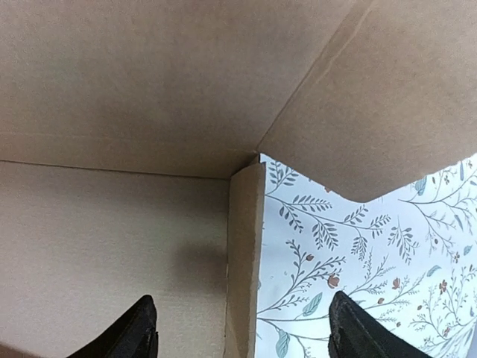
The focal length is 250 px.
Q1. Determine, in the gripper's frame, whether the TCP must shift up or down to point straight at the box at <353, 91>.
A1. Up.

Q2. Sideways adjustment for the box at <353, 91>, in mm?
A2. Right 33 millimetres.

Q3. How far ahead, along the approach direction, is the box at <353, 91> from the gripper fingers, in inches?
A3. 0.4 inches.

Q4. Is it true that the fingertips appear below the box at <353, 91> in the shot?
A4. Yes.

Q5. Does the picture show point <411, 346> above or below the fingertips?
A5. Below.

